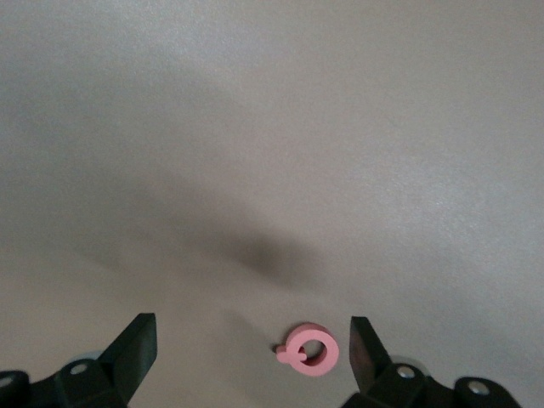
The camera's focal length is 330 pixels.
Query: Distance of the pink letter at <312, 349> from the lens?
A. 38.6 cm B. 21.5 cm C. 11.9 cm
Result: B
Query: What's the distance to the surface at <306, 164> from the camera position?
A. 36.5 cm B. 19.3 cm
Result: B
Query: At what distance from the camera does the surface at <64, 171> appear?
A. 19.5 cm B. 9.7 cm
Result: A
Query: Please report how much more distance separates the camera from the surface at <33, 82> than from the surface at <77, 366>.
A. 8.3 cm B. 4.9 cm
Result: A
